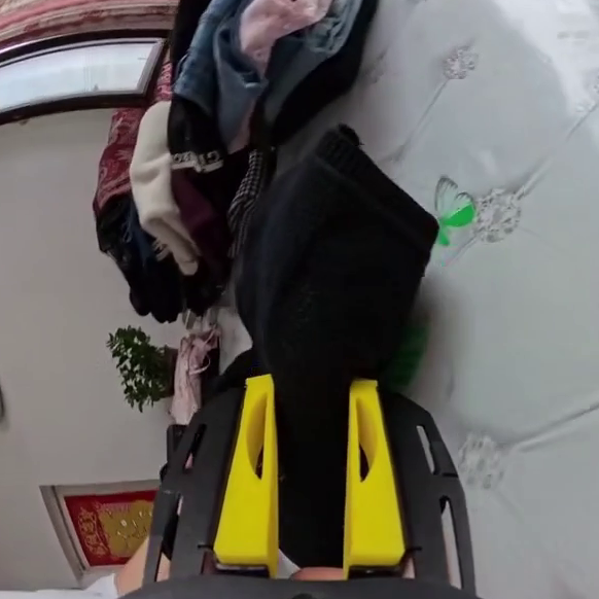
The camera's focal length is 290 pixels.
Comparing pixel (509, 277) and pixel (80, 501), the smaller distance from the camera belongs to pixel (509, 277).
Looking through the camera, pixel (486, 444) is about twelve centimetres away.
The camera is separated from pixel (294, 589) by three centimetres.
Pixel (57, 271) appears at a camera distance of one hundred twenty-seven centimetres.
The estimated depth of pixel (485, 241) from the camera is fourteen centimetres.
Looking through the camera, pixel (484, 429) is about twelve centimetres away.
